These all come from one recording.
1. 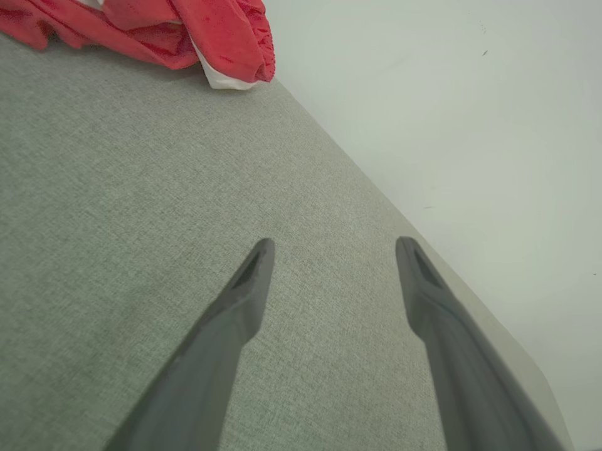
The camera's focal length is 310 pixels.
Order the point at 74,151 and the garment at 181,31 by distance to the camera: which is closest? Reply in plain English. Going with the point at 74,151.
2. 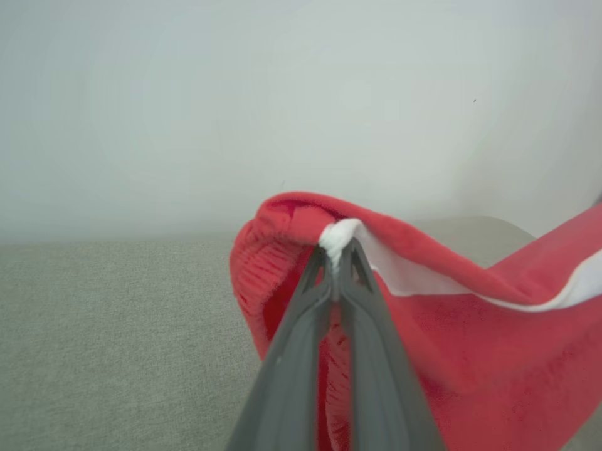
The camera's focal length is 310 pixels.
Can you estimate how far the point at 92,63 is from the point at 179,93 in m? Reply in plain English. Somewhere around 0.102 metres.
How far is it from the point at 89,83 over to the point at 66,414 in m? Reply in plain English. That's roughly 0.388 metres.
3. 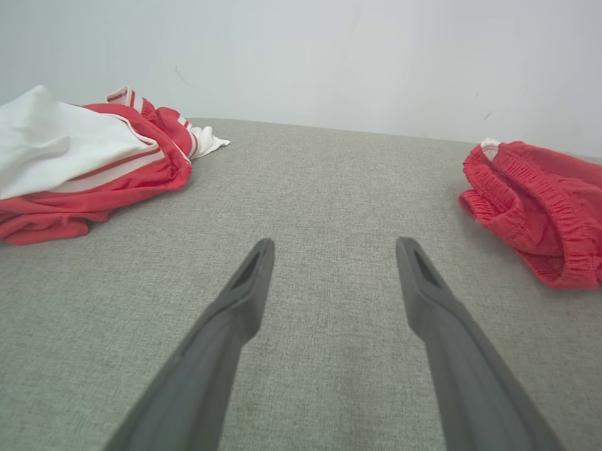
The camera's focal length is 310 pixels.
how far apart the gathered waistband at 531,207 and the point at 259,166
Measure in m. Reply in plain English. I get 0.250 metres.
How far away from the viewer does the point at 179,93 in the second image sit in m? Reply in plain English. I'd estimate 0.448 metres.
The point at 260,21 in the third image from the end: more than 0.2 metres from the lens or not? yes
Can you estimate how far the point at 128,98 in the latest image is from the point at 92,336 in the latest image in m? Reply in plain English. The distance is about 0.268 metres.
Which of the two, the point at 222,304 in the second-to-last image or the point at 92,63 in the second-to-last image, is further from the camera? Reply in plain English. The point at 92,63 in the second-to-last image is farther.
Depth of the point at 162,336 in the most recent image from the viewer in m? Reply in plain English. Roughly 0.185 metres.
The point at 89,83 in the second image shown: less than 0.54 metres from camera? yes
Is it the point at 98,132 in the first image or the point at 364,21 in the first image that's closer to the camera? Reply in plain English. The point at 98,132 in the first image.
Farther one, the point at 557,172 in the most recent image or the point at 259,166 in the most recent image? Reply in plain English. Probably the point at 259,166 in the most recent image.
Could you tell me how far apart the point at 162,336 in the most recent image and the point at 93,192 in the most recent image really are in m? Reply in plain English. They're about 0.139 metres apart.
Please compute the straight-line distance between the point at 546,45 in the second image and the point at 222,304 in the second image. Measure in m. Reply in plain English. It's about 0.787 metres.
